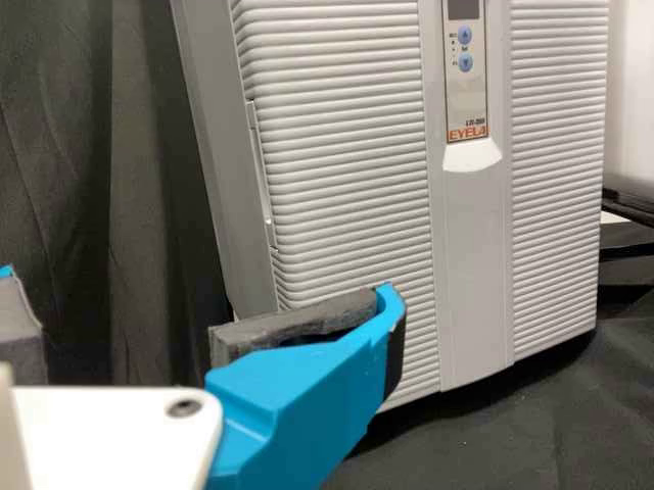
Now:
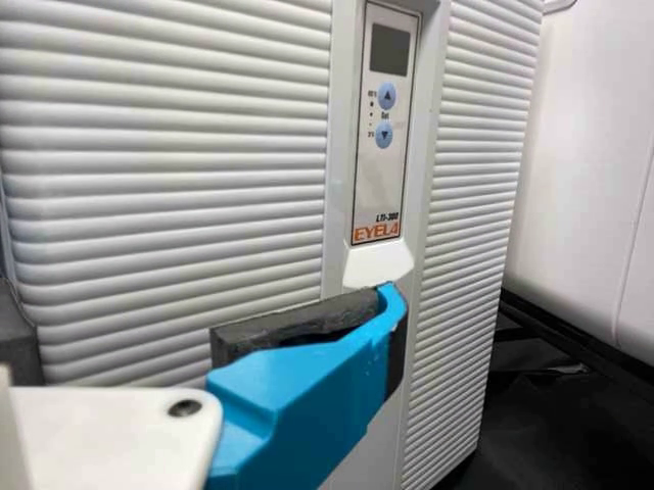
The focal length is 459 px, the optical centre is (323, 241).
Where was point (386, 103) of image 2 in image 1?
[465, 40]
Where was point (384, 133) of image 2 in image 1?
[465, 60]
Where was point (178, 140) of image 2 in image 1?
[330, 82]
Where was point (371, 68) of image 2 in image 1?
[449, 19]
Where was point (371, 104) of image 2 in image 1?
[452, 42]
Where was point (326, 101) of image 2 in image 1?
[417, 45]
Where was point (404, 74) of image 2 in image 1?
[476, 17]
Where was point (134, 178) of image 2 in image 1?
[310, 105]
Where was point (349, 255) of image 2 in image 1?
[447, 150]
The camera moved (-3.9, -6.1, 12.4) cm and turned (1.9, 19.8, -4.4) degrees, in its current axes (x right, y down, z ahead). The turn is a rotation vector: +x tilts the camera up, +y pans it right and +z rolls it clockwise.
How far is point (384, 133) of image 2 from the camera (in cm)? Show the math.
Same point in image 1: (465, 60)
Lens distortion: small
With the camera's turn undone = (465, 60) rotated by (-1.9, -19.8, 4.4) degrees = (313, 90)
Disparity in x = 313 − 384 = -71 px
Pixels from centre = 313 − 323 = -10 px
Depth = (focal length × move right − pixels from centre × move ahead) ÷ disparity = (459 × (-3.9) − (-10) × 12.4) ÷ (-71) = (-1790.1 − (-124)) ÷ (-71) = -1666.1 ÷ (-71) = 23.5 cm
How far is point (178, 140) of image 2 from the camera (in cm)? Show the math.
Same point in image 1: (330, 82)
Lens distortion: small
With the camera's turn undone = (330, 82) rotated by (-1.9, -19.8, 4.4) degrees = (179, 86)
Disparity in y = 86 − 140 = -54 px
Pixels from centre = 86 − 241 = -155 px
Depth = (focal length × move down − pixels from centre × move ahead) ÷ disparity = (459 × (-6.1) − (-155) × 12.4) ÷ (-54) = (-2799.9 − (-1922)) ÷ (-54) = -877.9 ÷ (-54) = 16.3 cm
